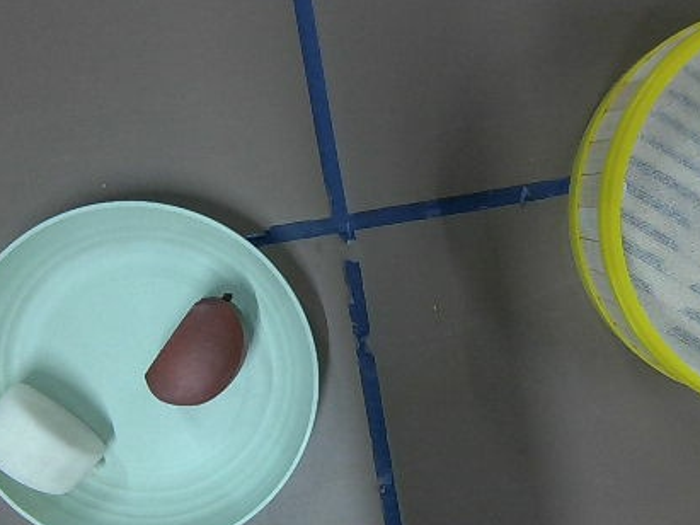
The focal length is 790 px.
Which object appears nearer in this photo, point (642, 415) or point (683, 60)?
point (683, 60)

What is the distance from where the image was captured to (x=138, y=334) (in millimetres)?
459

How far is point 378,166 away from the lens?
0.457 meters

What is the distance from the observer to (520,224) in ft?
1.515

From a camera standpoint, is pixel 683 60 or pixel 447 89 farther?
pixel 447 89

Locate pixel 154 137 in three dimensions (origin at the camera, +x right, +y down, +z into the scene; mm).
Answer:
(-111, -71, 453)

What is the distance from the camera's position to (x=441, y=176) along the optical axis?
1.504 feet

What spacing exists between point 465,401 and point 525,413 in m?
0.037

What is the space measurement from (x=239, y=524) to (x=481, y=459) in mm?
149

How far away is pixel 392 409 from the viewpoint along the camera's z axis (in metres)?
0.471

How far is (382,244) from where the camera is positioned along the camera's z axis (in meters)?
0.461

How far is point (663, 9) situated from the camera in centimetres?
45.3

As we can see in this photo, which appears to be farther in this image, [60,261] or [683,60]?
[60,261]

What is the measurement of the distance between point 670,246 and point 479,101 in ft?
0.437

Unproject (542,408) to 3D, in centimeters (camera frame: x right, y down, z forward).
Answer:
(11.7, 8.8, 47.2)

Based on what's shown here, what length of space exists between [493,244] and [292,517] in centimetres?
20.4

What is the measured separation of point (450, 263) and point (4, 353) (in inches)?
10.29

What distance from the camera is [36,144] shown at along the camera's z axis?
45.2 centimetres

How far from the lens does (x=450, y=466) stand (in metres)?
0.474

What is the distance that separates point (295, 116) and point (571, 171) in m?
0.162

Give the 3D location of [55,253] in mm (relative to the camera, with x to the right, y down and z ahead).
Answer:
(-164, -5, 445)
